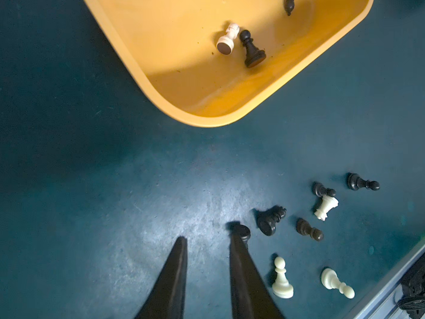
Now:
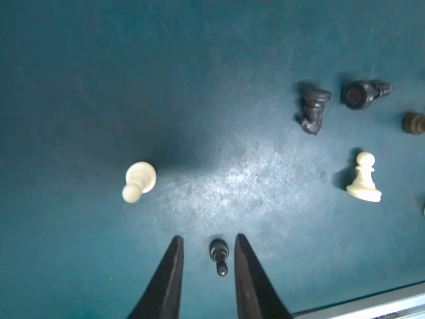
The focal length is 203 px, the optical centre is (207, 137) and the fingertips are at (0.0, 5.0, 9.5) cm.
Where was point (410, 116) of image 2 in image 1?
[299, 221]
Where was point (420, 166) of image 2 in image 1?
[311, 252]
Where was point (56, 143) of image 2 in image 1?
out of view
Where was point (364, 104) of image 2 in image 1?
[271, 232]
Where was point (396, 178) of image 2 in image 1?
[300, 265]
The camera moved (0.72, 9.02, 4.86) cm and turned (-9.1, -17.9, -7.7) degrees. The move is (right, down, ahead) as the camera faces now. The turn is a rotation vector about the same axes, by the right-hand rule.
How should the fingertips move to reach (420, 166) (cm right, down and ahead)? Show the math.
Match in image 1: (311, 252)
Lens distortion: small, but non-square pixels can throw off triangulation
Estimated depth ≈ 16.5 cm
Right of the camera ≈ 17.4 cm
Down from the camera ≈ 2.2 cm
Offset = (right, down, depth) − fingertips = (17.4, 2.2, 16.5) − (0.0, 5.0, 9.5) = (17.4, -2.8, 7.0) cm
Would the fingertips close on that exact spot? no
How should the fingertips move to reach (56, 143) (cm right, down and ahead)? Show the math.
Match in image 1: out of view, so can't triangulate
Estimated depth ≈ 14.4 cm
Right of the camera = (x − centre x) × depth / focal length = (56 − 207) × 14.4 / 203 = -10.7 cm
Down from the camera = (y − centre y) × depth / focal length = (143 − 137) × 14.4 / 203 = 0.4 cm
Offset = (right, down, depth) − fingertips = (-10.7, 0.4, 14.4) − (0.0, 5.0, 9.5) = (-10.7, -4.6, 4.9) cm
Would the fingertips close on that exact spot? no
